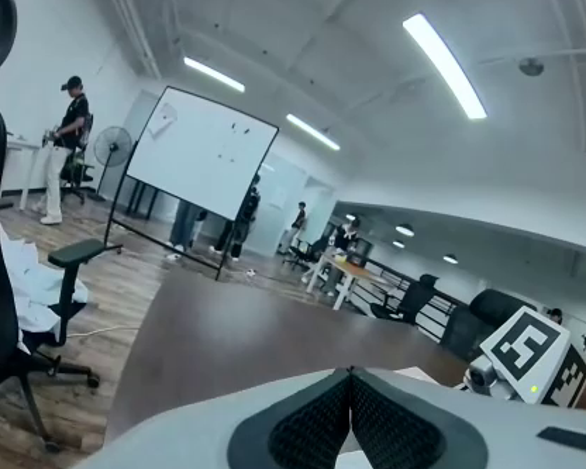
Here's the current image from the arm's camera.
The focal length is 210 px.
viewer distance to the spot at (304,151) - 5.120 m
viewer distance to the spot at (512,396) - 0.083 m
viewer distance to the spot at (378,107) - 3.571 m
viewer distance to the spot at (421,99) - 2.755 m
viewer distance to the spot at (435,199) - 2.947 m
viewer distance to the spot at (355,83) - 3.342 m
